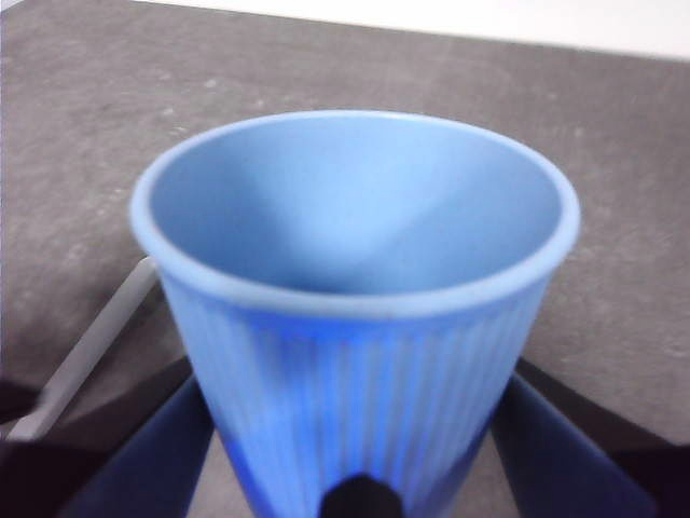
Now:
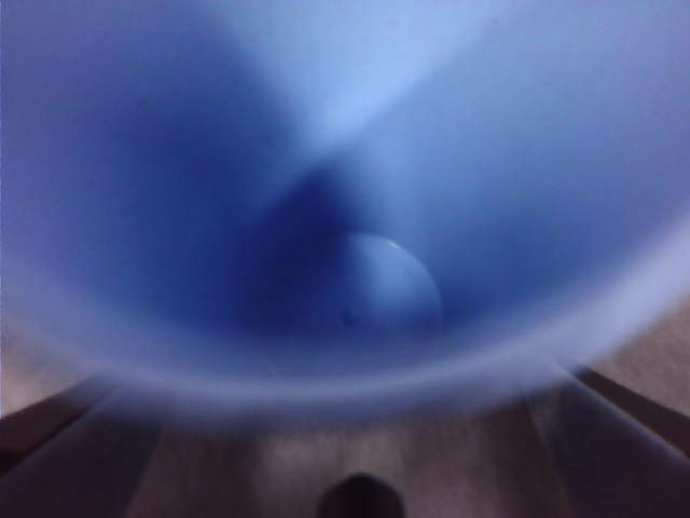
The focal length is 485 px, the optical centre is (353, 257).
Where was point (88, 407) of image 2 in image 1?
on the gripper
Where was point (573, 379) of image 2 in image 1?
on the gripper
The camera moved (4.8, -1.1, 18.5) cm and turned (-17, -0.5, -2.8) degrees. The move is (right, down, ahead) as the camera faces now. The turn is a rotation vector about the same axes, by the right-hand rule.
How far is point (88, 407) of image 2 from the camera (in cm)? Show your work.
Match in image 1: it moves with the camera, so can't triangulate
Depth by eye ≈ 9.1 cm
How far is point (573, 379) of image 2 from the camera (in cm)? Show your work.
Match in image 1: it moves with the camera, so can't triangulate
Depth by eye ≈ 10.9 cm
